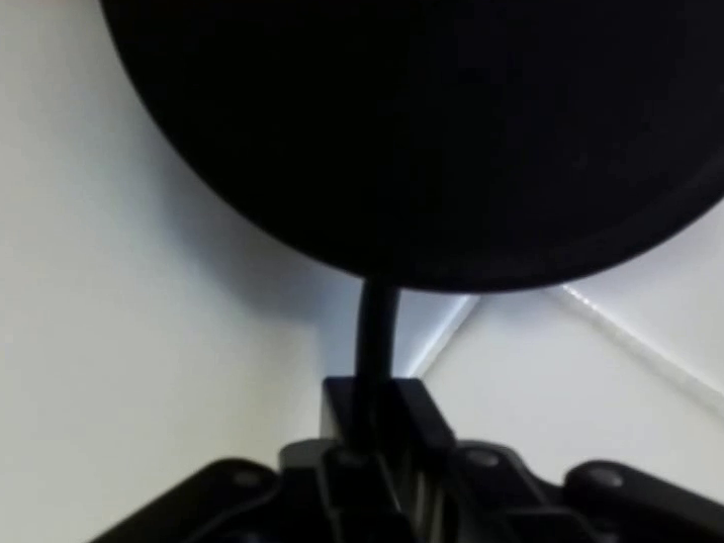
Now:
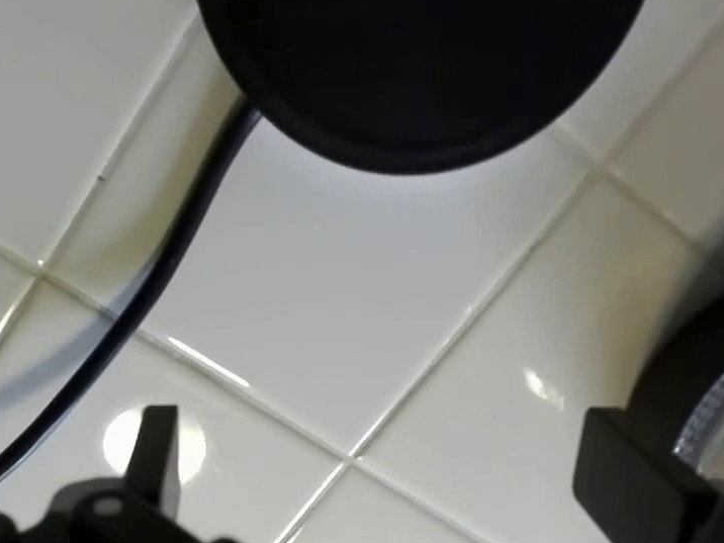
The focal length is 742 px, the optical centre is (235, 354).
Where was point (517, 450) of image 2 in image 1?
out of view
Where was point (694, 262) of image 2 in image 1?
out of view
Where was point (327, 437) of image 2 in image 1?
out of view
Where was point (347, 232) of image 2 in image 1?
out of view
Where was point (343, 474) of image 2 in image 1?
out of view
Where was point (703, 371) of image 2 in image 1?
out of view
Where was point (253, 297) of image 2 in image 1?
out of view
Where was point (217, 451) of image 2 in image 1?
out of view
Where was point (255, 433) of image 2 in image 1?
out of view
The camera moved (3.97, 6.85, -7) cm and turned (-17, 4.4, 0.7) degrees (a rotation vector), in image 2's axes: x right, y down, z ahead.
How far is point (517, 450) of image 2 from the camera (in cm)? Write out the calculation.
Match in image 1: out of view, so can't triangulate
Estimated depth ≈ 32.6 cm
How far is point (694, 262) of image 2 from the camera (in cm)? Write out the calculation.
Match in image 1: out of view, so can't triangulate
Estimated depth ≈ 29.5 cm
